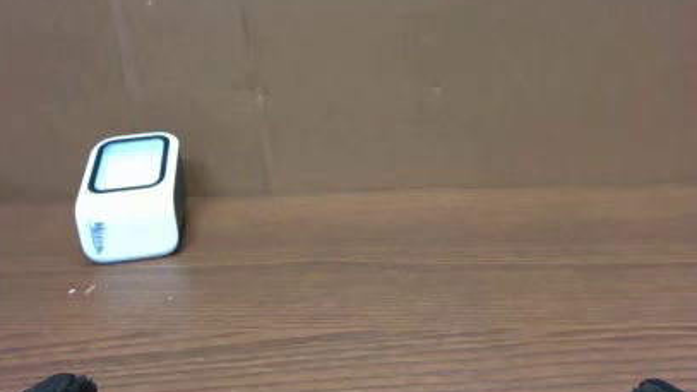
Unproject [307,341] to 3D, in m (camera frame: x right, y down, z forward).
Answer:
(-0.029, 0.105, 0.400)

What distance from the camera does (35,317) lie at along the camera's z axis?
0.457 m

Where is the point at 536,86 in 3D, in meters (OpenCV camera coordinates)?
(0.196, -0.114, 0.571)

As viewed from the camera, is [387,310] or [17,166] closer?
[387,310]

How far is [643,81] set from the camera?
55.7 centimetres

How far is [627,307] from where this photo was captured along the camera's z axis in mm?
405

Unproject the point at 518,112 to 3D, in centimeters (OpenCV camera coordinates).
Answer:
(18.0, -8.9, 58.4)

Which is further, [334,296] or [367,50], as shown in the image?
[367,50]

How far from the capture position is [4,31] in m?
0.614

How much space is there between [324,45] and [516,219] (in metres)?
0.264

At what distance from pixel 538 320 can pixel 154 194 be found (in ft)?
1.145

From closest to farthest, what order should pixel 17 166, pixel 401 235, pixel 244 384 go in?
pixel 244 384 → pixel 401 235 → pixel 17 166

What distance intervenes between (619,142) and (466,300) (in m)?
0.288

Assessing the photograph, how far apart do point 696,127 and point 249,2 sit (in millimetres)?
482

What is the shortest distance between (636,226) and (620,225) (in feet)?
0.044

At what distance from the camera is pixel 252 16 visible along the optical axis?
575 millimetres

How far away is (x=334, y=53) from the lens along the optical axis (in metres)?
0.581

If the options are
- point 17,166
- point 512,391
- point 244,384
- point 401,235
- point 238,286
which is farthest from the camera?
point 17,166

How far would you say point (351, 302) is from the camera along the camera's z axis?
17.34 inches

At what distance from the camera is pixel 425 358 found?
0.374m

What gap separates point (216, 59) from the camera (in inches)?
23.56

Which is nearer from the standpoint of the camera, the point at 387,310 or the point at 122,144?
the point at 387,310

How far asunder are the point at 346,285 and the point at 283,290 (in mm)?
53
